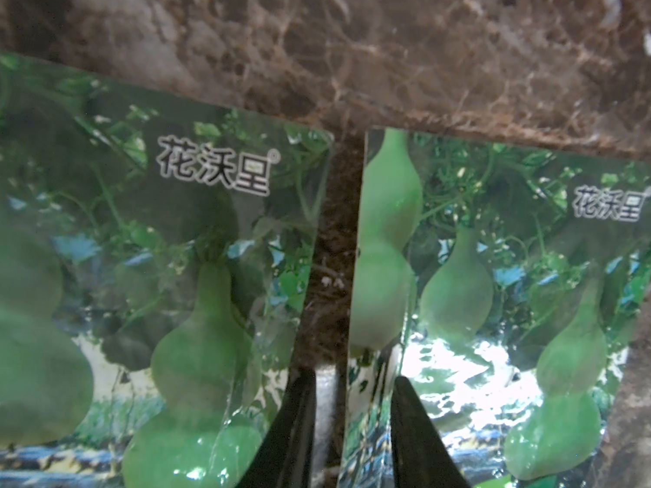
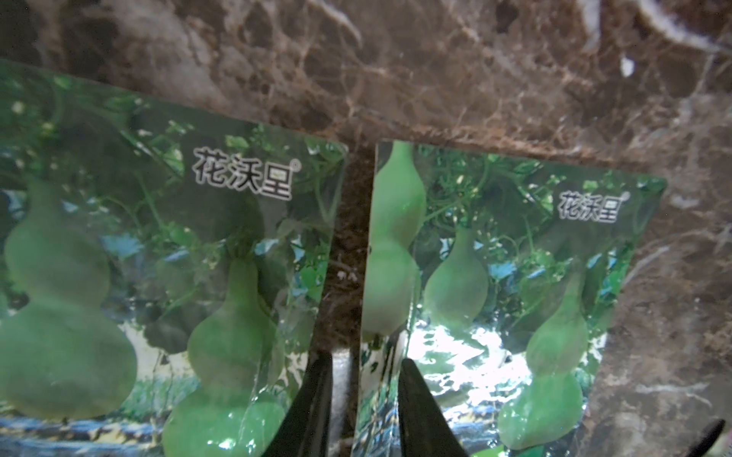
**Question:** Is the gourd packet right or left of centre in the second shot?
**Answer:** right

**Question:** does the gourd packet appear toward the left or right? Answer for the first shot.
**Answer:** right

